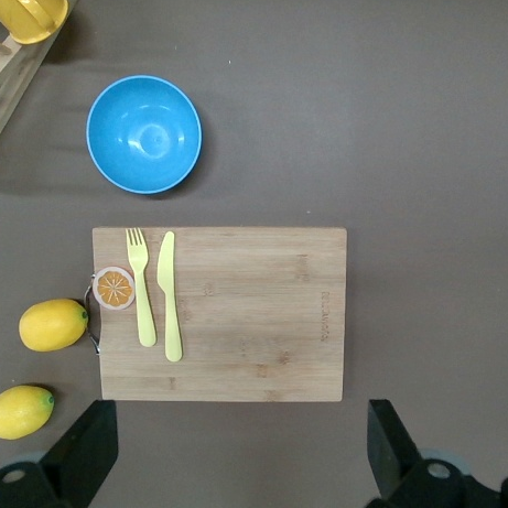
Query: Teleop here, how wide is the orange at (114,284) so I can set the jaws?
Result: approx. 5.4 centimeters
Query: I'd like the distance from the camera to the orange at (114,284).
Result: approx. 55.5 centimeters
